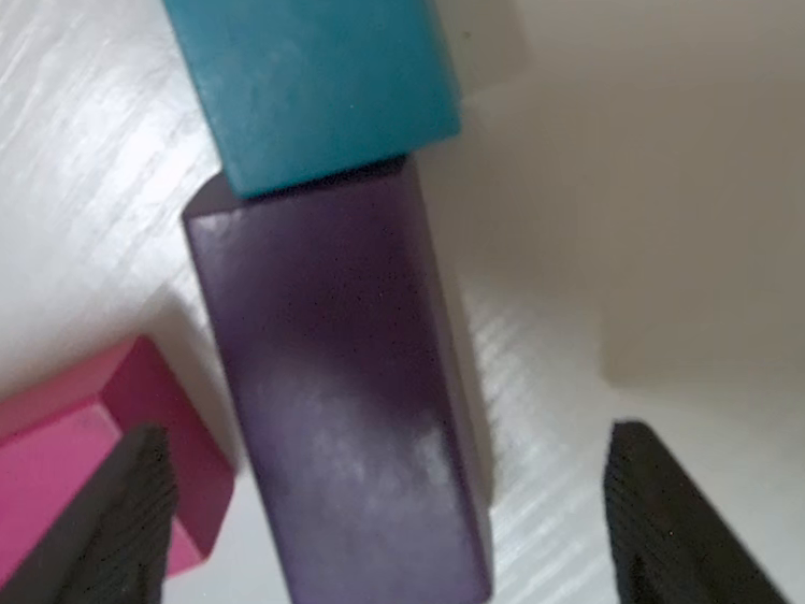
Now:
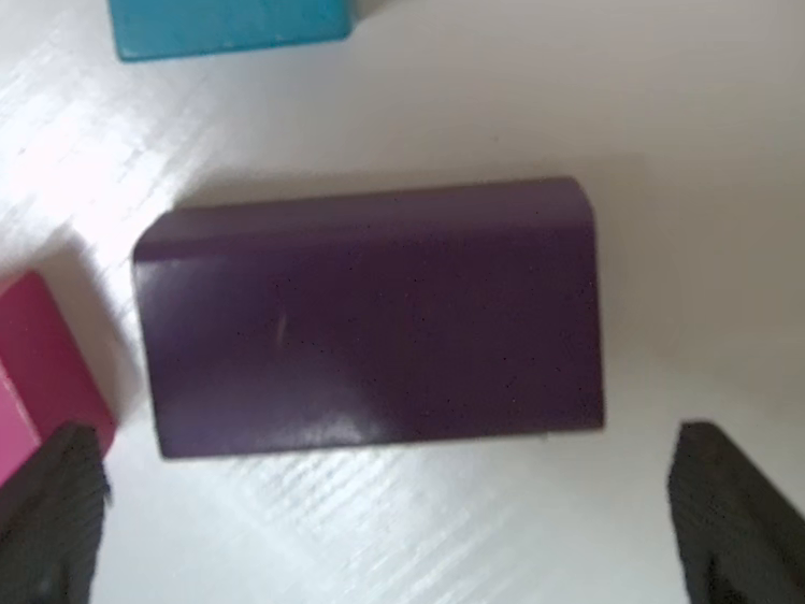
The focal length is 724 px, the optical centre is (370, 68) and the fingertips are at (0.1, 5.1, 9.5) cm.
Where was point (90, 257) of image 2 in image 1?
[191, 316]
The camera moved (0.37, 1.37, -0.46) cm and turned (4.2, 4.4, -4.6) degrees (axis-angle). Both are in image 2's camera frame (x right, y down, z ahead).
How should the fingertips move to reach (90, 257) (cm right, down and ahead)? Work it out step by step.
In image 1: (191, 316)
Lens distortion: small
Without the rotation = (191, 316) rotated by (-4.2, -4.4, 4.6) degrees = (102, 365)
Parallax in y = 365 − 257 = 108 px
Pixels from centre = 365 − 68 = 297 px
Depth = (focal length × move down − pixels from centre × move ahead) ÷ parallax = (724 × 1.37 − 297 × (-0.46)) ÷ 108 = (991.88 − (-136.62)) ÷ 108 = 1128.5 ÷ 108 = 10.4 cm
Right of the camera = (x − centre x) × depth ÷ focal length = (90 − 370) × 10.4 ÷ 724 = -4.0 cm
Down from the camera = (y − centre y) × depth ÷ focal length = (257 − 68) × 10.4 ÷ 724 = 2.7 cm
From the fingertips = (right, down, depth) − fingertips = (-4.0, 2.7, 10.4) − (0.1, 5.1, 9.5) = (-4.1, -2.4, 0.9) cm
If I closed now, would that point be between the fingertips? no
